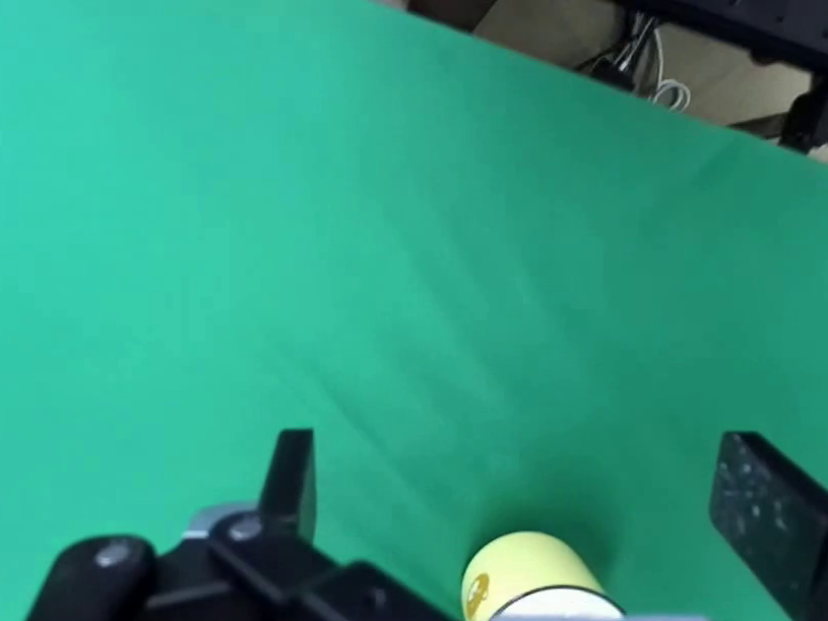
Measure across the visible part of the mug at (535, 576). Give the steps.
True span ≈ 8.3 cm
Edges: (462, 582), (591, 573)
Apparent span = √((591 - 462)² + (582 - 573)²) = 129 px
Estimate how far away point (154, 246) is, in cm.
44.9
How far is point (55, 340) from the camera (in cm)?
45.9
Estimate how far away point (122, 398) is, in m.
0.47
